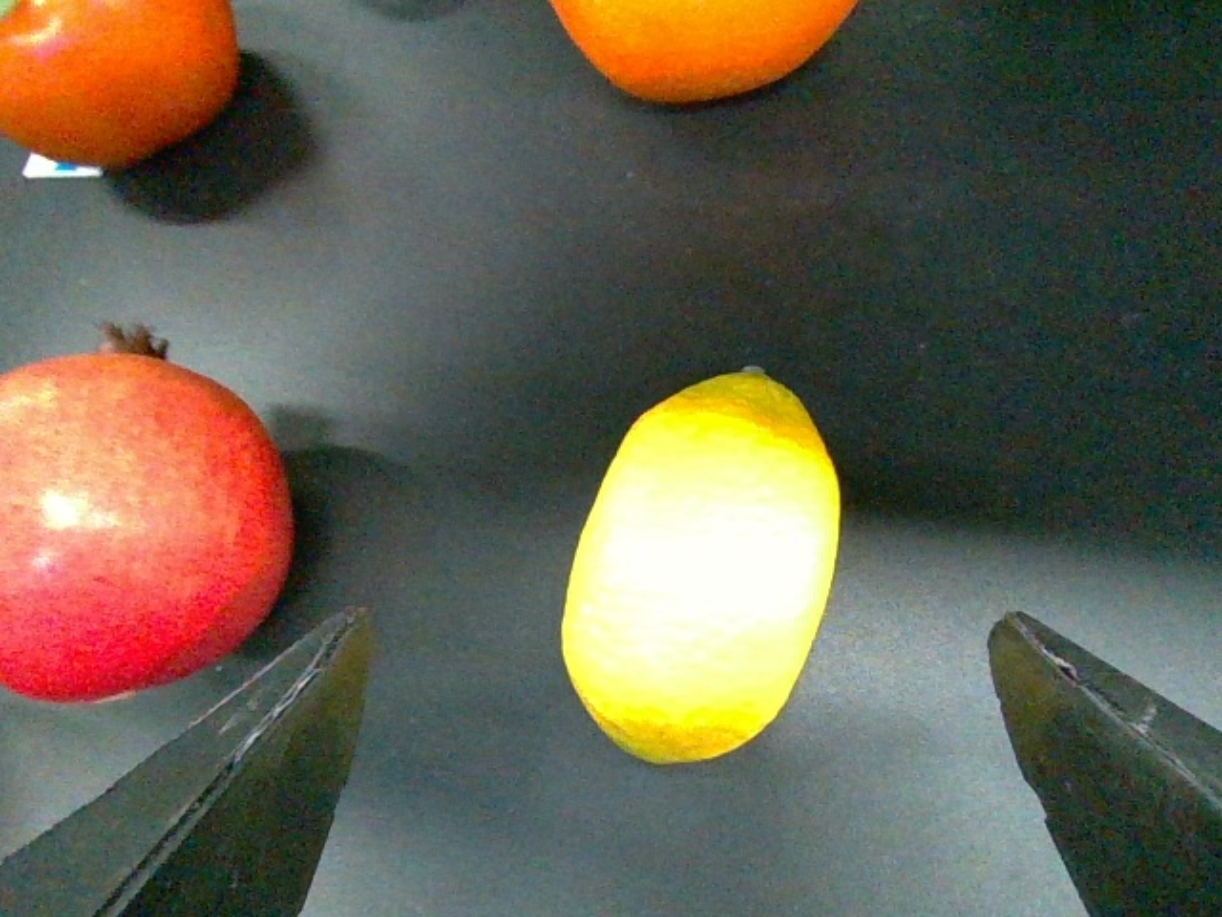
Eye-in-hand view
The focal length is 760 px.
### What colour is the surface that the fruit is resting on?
Dark grey

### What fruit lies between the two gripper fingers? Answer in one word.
Lemon

### camera to the lemon at 703,566 distance pls
I need it in cm. Round it. Leave out the unit.
13

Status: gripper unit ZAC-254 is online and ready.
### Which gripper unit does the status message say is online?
The gripper unit that is online is ZAC-254.

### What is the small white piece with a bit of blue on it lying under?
The orange-red fruit at top left

